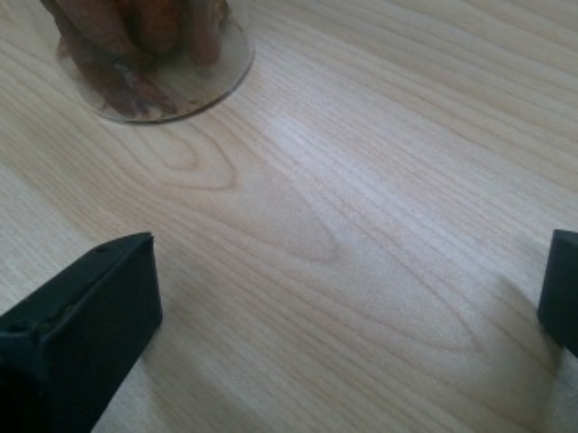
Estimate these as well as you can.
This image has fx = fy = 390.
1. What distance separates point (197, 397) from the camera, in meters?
0.088
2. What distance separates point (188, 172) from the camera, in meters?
0.116
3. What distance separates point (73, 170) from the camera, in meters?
0.118
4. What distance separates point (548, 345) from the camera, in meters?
0.089
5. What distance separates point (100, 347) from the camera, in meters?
0.064
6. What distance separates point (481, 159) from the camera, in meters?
0.113
